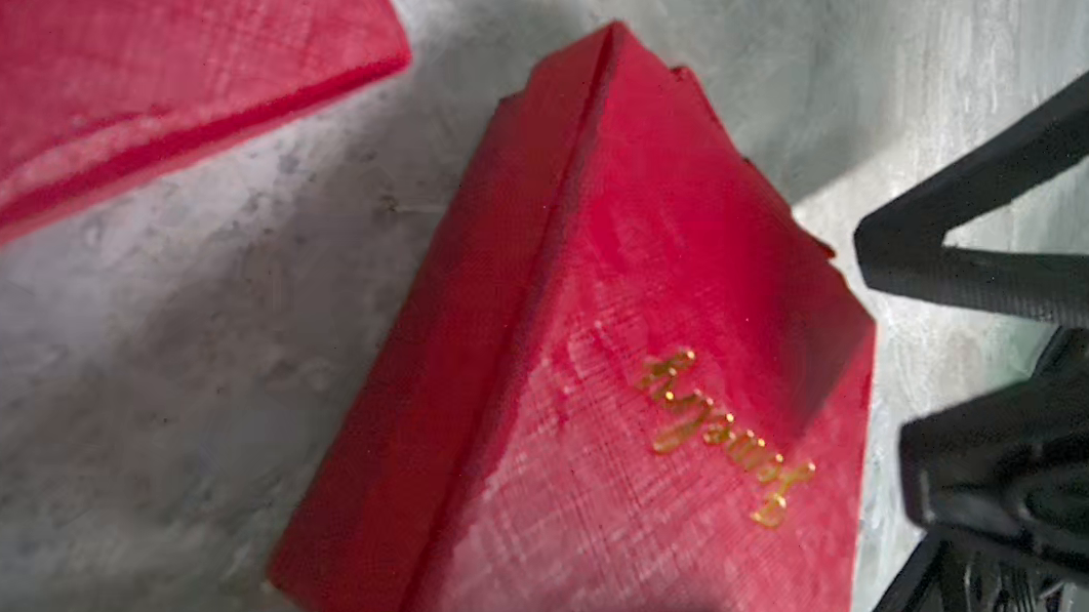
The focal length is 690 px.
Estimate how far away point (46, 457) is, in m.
0.08
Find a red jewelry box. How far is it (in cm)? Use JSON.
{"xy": [575, 520], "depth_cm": 8.7}
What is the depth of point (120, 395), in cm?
8.9
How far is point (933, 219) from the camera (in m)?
0.16
